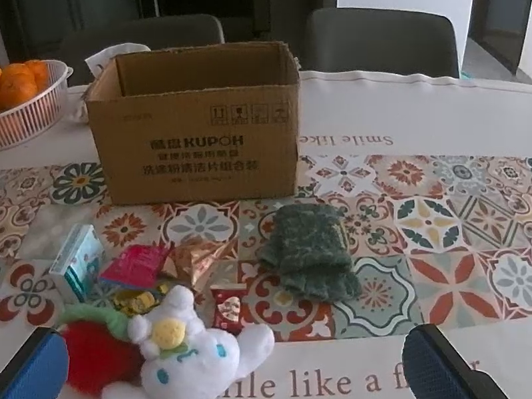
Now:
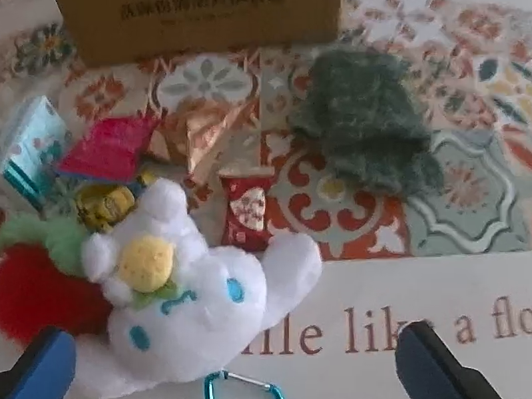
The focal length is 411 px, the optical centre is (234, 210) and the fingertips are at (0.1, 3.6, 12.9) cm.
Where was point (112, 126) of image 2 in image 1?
[139, 251]
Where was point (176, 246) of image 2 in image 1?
[187, 324]
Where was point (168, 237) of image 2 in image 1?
[181, 319]
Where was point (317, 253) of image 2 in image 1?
[272, 335]
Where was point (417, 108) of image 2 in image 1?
[345, 243]
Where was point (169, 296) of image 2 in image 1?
[182, 352]
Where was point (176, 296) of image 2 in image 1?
[186, 352]
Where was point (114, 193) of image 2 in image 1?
[141, 295]
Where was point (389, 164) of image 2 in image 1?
[321, 281]
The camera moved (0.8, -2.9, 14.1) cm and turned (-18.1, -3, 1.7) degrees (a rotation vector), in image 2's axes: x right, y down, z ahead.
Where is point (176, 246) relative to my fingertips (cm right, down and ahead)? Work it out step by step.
In image 1: (187, 324)
Lens distortion: too large to triangulate
Depth by eye ≈ 19.0 cm
Right of the camera = (x - centre x) × depth / focal length = (176 - 234) × 19.0 / 411 = -2.7 cm
Down from the camera = (y - centre y) × depth / focal length = (246 - 210) × 19.0 / 411 = 1.7 cm
Offset = (right, down, depth) - fingertips = (-2.7, 1.7, 19.0) - (0.1, 3.6, 12.9) = (-2.8, -1.9, 6.1) cm
Would closing now pinch that exact spot? no
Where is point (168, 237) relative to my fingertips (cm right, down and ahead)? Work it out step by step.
In image 1: (181, 319)
Lens distortion: small
With the camera's turn undone = (181, 319) rotated by (18.1, 3, -1.7) degrees = (206, 188)
Parallax in y = 188 - 237 = -49 px
Pixels from centre = 188 - 210 = -22 px
Depth = (focal length × move down - pixels from centre × move ahead) / parallax = (411 × (-2.9) - (-22) × 14.1) / (-49) = (-1191.9 - (-310.2)) / (-49) = -881.7 / (-49) = 18.0 cm
Right of the camera = (x - centre x) × depth / focal length = (168 - 234) × 18.0 / 411 = -2.9 cm
Down from the camera = (y - centre y) × depth / focal length = (237 - 210) × 18.0 / 411 = 1.2 cm
Offset = (right, down, depth) - fingertips = (-2.9, 1.2, 18.0) - (0.1, 3.6, 12.9) = (-3.0, -2.4, 5.1) cm
Would closing now pinch that exact spot? no
